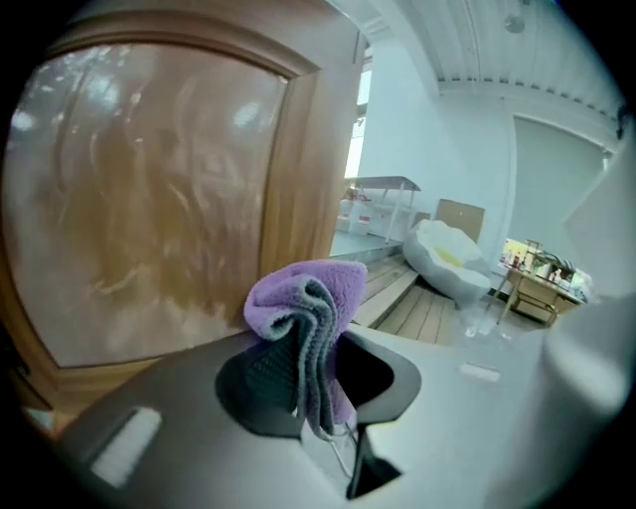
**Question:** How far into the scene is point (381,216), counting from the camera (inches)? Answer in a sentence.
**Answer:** Looking through the camera, point (381,216) is about 83.1 inches away.

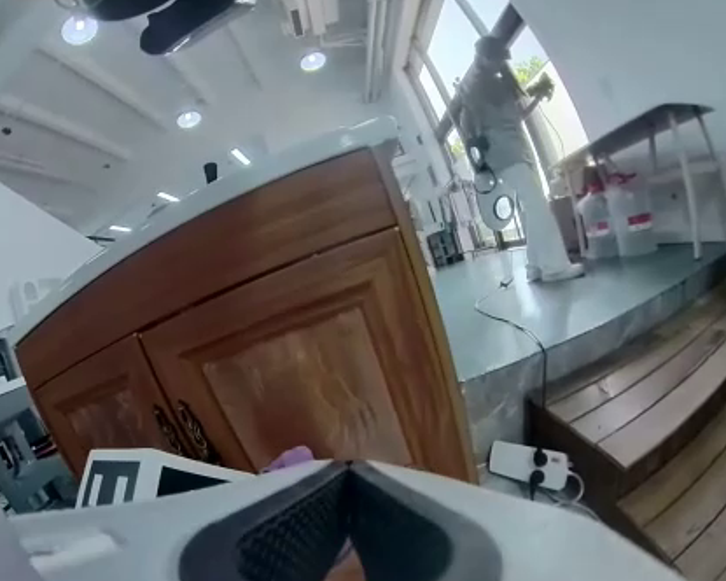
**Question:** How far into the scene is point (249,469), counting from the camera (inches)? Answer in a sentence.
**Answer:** Looking through the camera, point (249,469) is about 9.2 inches away.

